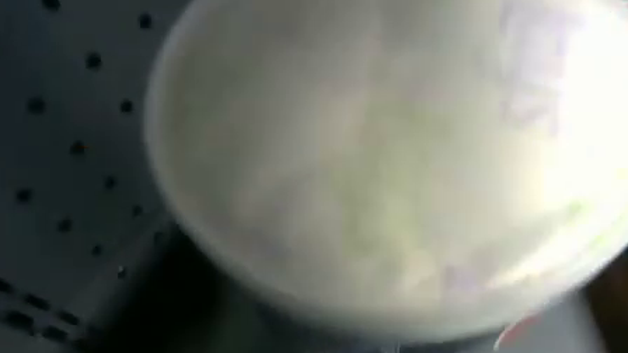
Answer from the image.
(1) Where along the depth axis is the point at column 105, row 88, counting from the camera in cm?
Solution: 20 cm
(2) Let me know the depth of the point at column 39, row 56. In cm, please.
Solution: 17 cm
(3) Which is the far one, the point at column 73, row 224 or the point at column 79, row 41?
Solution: the point at column 73, row 224
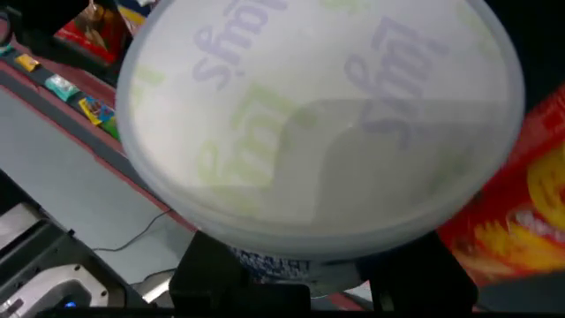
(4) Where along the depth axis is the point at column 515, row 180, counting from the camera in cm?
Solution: 19 cm
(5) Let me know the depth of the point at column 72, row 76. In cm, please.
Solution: 50 cm
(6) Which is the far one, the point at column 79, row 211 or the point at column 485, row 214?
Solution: the point at column 79, row 211
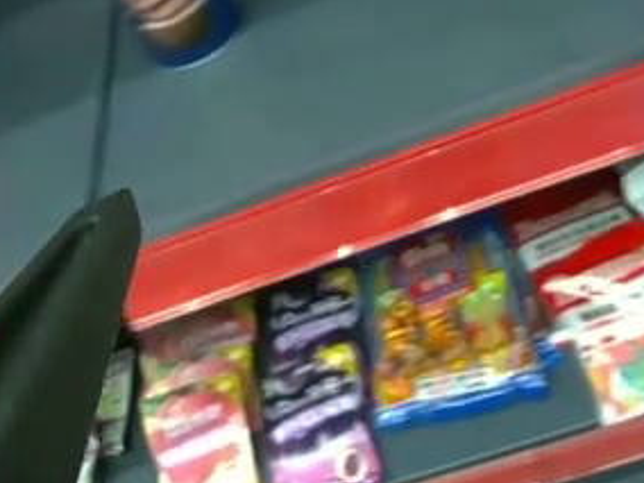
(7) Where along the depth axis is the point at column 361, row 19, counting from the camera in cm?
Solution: 41 cm
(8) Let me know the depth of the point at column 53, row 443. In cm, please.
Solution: 10 cm
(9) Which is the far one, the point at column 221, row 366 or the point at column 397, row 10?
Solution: the point at column 221, row 366
